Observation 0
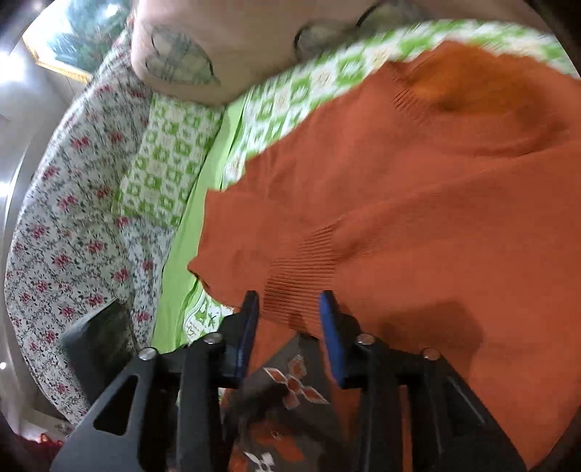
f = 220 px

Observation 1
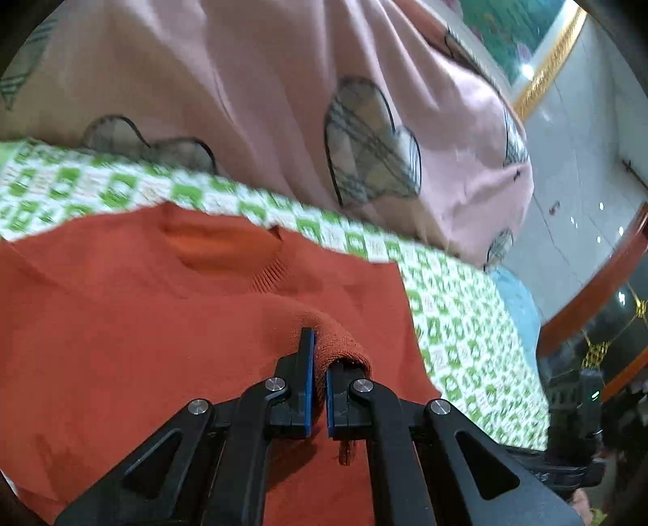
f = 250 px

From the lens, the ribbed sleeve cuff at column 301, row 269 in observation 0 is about 16.4 cm away.
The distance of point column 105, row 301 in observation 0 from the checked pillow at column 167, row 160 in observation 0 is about 42.6 cm.
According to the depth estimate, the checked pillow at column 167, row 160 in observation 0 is 45.0 cm from the camera.
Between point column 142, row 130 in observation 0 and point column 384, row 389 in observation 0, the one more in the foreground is point column 384, row 389 in observation 0.
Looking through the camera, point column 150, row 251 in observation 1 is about 20.6 cm away.
